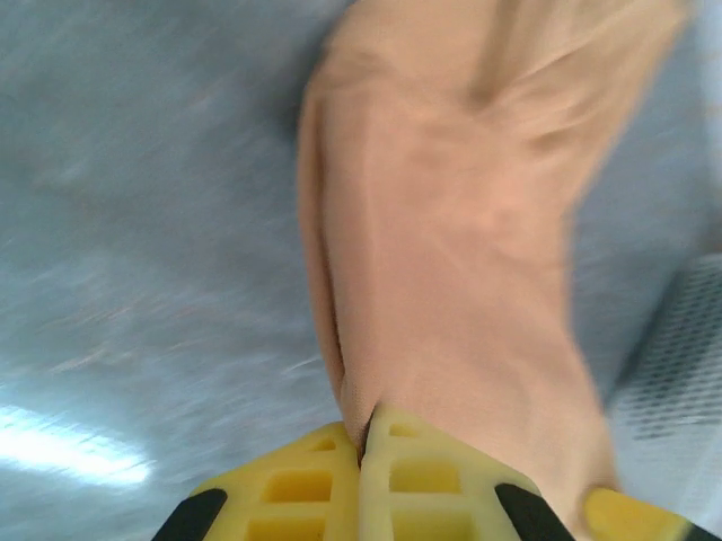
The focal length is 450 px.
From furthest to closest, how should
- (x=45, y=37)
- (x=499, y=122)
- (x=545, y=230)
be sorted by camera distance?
(x=545, y=230) > (x=499, y=122) > (x=45, y=37)

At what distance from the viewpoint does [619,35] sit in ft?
1.01

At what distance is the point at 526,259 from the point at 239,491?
0.878ft

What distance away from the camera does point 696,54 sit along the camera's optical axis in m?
0.39

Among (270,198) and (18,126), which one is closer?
(18,126)

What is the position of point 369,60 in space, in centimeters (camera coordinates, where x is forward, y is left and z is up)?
(19.2, -0.6, 9.2)

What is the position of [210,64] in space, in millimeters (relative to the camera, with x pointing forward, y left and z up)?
(163, 54, 76)

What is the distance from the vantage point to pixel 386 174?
20.5 cm

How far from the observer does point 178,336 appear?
18.6 cm

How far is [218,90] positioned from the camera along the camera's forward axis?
16.7 cm

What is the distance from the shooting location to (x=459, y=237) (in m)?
0.24

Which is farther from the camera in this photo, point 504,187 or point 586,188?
point 586,188

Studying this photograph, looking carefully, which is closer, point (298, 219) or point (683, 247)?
point (298, 219)

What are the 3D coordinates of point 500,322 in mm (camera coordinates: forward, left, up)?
(267, -87, -31)

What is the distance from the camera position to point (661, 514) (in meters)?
0.20

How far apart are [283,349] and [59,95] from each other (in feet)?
0.45

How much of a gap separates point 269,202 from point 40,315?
9.4cm

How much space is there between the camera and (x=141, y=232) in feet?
0.54

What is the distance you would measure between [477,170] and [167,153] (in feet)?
0.53

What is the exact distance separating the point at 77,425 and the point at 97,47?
13.8 centimetres

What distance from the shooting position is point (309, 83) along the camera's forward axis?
18.7 centimetres

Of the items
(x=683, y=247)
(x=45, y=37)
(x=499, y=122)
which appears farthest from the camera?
(x=683, y=247)

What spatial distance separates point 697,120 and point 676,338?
23.6 centimetres
